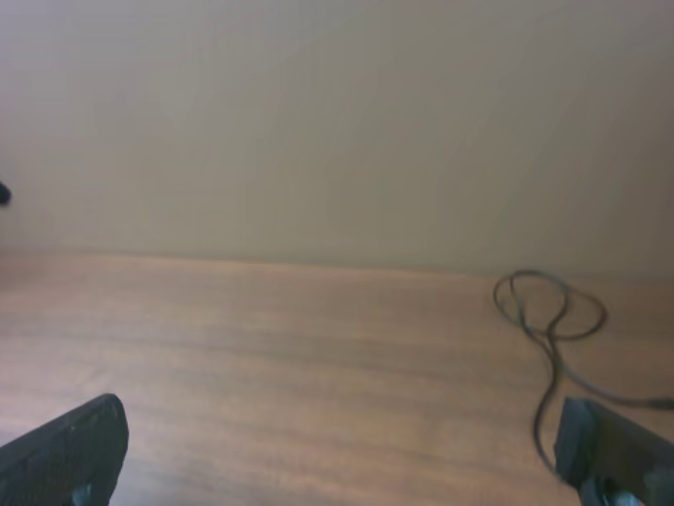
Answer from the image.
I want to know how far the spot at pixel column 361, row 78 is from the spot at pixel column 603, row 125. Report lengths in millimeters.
300 millimeters or so.
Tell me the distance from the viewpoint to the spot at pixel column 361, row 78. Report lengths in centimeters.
It's about 59 centimeters away.
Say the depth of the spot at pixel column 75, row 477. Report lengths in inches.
About 3 inches.
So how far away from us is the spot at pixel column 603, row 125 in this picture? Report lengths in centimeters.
53 centimeters from the camera.
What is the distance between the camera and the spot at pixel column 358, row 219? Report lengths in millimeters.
674 millimeters.
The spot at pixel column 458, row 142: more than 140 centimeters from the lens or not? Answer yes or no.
no
